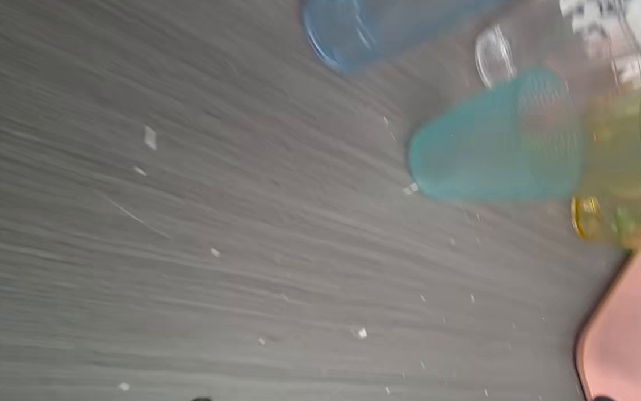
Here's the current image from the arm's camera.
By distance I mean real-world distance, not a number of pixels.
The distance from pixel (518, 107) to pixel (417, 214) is 124 mm.
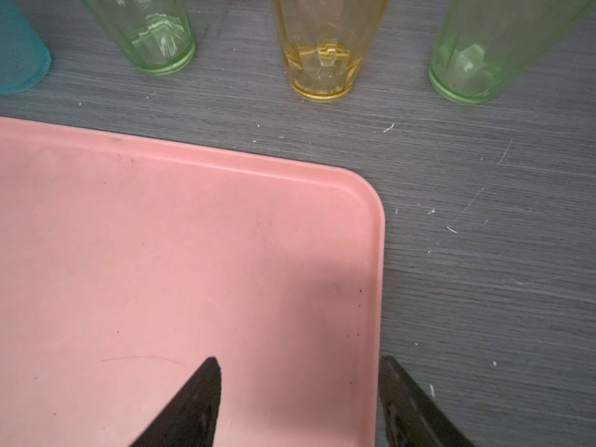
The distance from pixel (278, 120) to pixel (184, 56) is 102 mm.
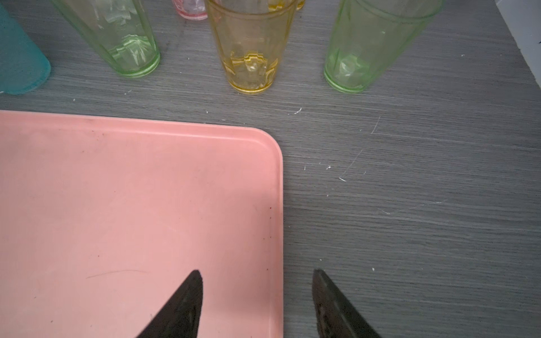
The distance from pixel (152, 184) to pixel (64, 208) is 78 mm.
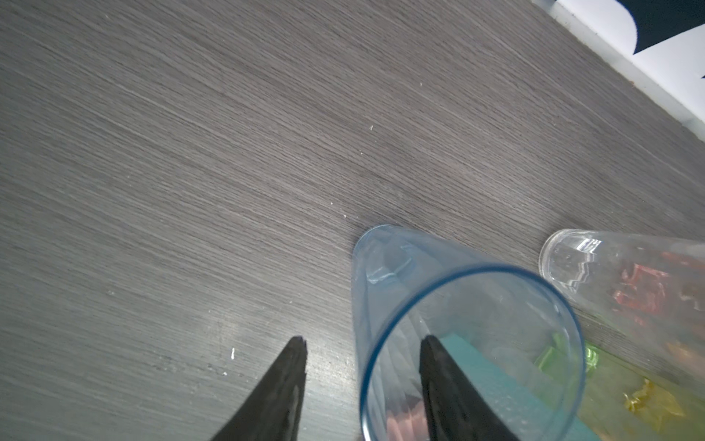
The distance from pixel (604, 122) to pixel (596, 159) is 34 mm.
